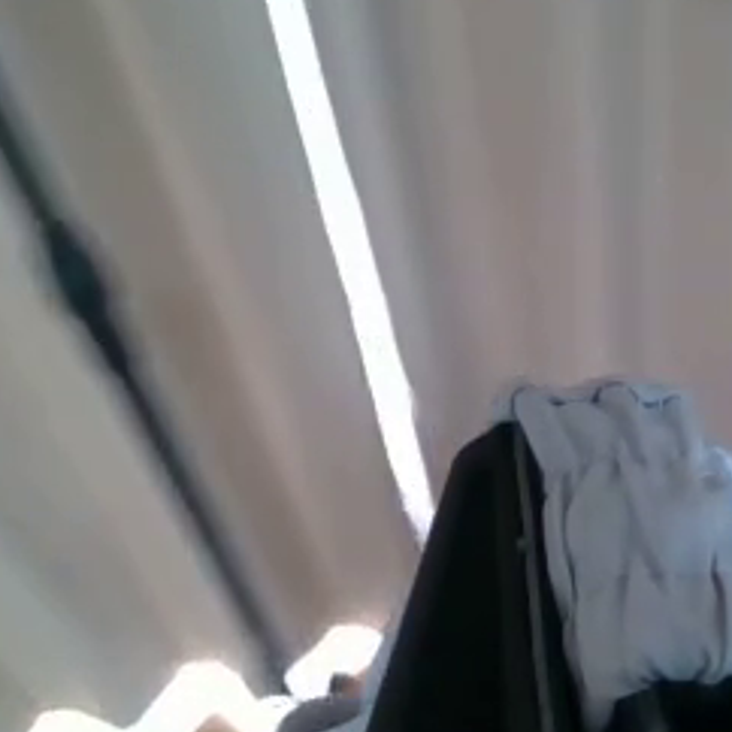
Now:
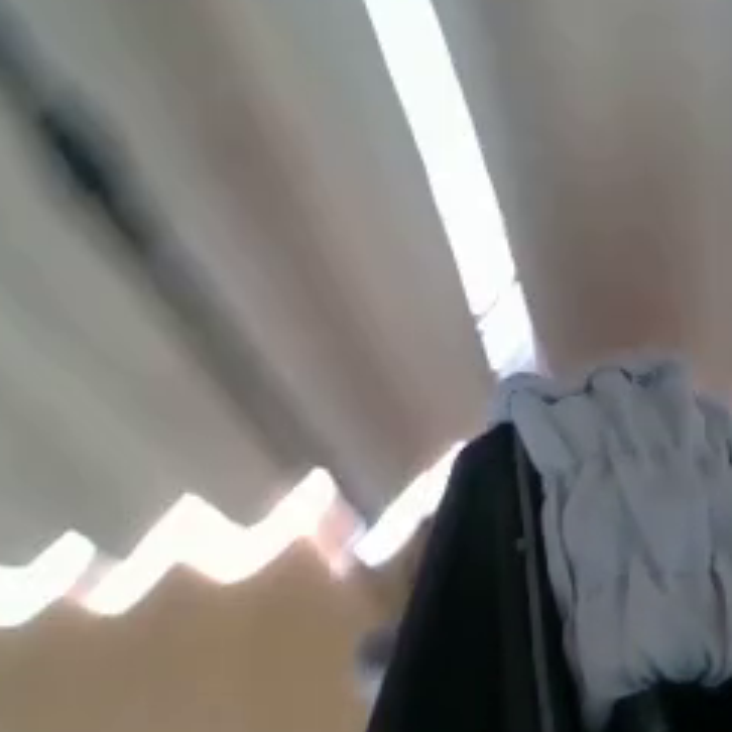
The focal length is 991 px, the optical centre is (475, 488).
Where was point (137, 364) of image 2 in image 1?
[50, 534]
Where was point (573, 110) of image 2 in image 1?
[479, 272]
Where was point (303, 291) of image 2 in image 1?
[223, 453]
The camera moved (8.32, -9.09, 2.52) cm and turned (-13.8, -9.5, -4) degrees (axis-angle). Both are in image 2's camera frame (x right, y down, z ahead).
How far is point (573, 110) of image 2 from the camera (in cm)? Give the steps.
Same point in image 1: (479, 272)
Lens distortion: small
Corrected for the turn = (479, 272) rotated by (13.8, 9.5, 4) degrees = (679, 3)
Shift in y = 3 - 110 = -107 px
Pixels from centre = 3 - 488 = -485 px
Depth = (focal length × move down - pixels from centre × move ahead) / shift = (991 × (-9.09) - (-485) × 2.52) / (-107) = (-9008.19 - (-1222.2)) / (-107) = -7785.99 / (-107) = 72.8 cm
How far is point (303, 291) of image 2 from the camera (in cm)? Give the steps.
Same point in image 1: (223, 453)
Lens distortion: small
Corrected for the turn = (223, 453) rotated by (13.8, 9.5, 4) degrees = (398, 199)
Shift in x = 398 - 303 = 95 px
Pixels from centre = 398 - 475 = -77 px
Depth = (focal length × move right - pixels from centre × move ahead) / shift = (991 × 8.32 - (-77) × 2.52) / 95 = (8245.12 - (-194.04)) / 95 = 8439.16 / 95 = 88.8 cm
